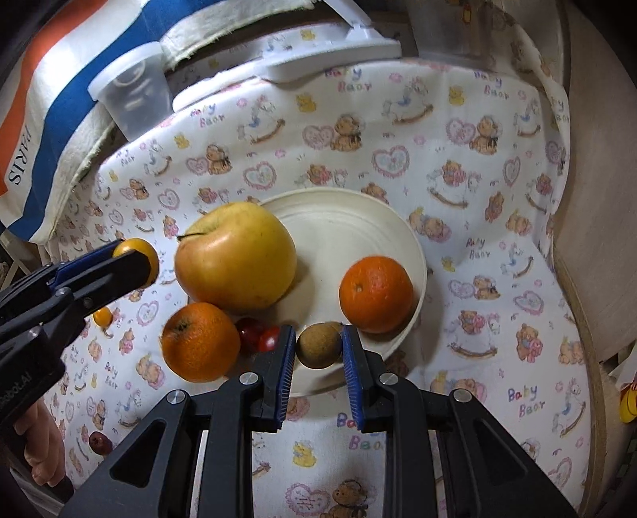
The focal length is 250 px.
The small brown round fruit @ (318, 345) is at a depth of 0.113m.
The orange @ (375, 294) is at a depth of 0.140m.
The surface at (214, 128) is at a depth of 0.189m.
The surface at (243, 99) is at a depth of 0.169m.
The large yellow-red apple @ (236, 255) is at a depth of 0.140m.
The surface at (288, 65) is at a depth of 0.137m.
